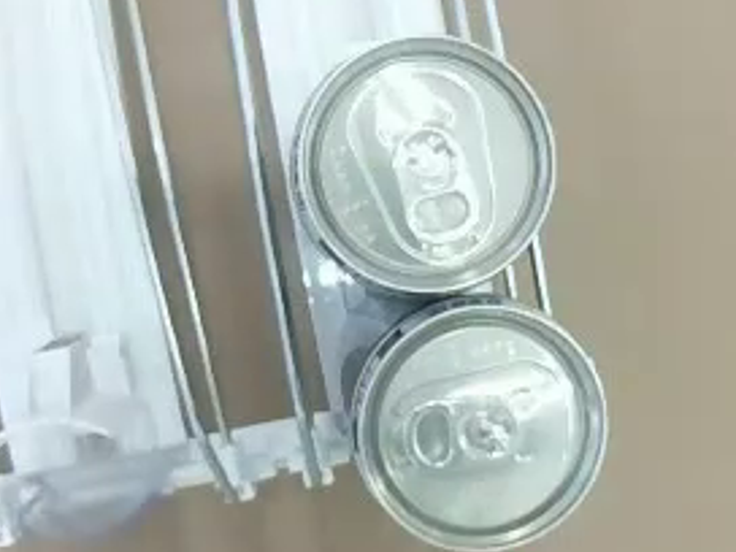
How much farther the spot at pixel [539, 263] is than the spot at pixel [515, 174] from the camera: 147 mm.
From the viewpoint of this photo, the spot at pixel [591, 4] is 350 mm away.
The white dispenser at [14, 85] lies at roughly 333 mm from the camera.
The camera is separated from the spot at pixel [328, 415] by 342 mm.
The spot at pixel [269, 158] is at a depth of 342 mm.
The spot at pixel [247, 152] sits 341 mm from the camera.
